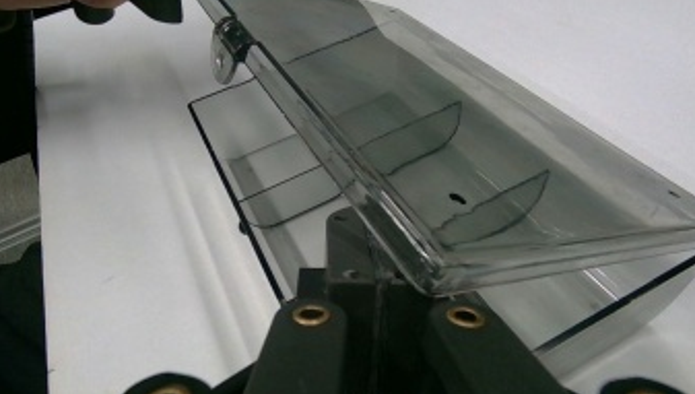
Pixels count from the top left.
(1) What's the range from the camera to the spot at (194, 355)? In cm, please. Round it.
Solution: roughly 18 cm
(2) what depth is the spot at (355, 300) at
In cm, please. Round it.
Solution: roughly 8 cm
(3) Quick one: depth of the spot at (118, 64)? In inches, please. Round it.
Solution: roughly 14 in
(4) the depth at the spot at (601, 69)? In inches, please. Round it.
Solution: roughly 11 in
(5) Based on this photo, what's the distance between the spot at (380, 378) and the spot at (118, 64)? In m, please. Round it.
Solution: roughly 0.37 m
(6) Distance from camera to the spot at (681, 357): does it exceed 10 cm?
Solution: yes
